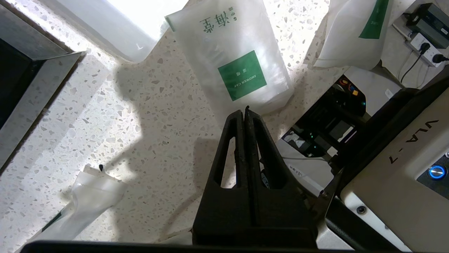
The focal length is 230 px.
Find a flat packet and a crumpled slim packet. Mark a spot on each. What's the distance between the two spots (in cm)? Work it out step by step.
Flat packet: pixel (231, 60), depth ≈ 16.2 cm
Crumpled slim packet: pixel (84, 196), depth ≈ 18.7 cm
Offset across the image ≈ 16.1 cm
Depth offset = 18.7 − 16.2 = 2.5 cm
Distance = √(offset across the image² + depth offset²) = √(16.1² + 2.5²) = 16.3 cm
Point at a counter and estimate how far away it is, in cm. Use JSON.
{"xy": [151, 141], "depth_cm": 19.5}
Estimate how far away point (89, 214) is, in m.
0.195
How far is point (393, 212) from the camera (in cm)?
19.9
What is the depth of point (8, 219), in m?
0.209
